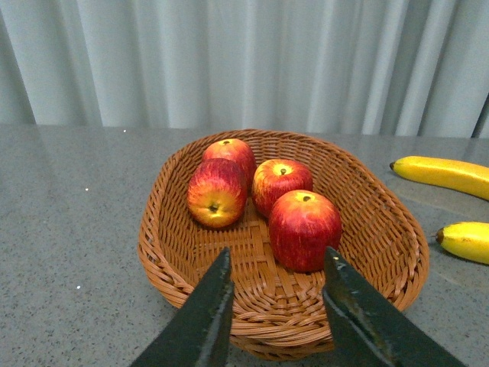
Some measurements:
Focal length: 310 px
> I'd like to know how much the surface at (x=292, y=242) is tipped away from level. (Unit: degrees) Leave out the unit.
85
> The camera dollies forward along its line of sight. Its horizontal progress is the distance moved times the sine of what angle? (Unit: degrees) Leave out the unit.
61
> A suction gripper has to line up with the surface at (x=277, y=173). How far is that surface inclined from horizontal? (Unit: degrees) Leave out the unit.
9
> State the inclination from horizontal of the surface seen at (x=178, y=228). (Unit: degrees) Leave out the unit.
60
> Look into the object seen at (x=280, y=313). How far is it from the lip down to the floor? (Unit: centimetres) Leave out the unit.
6.0
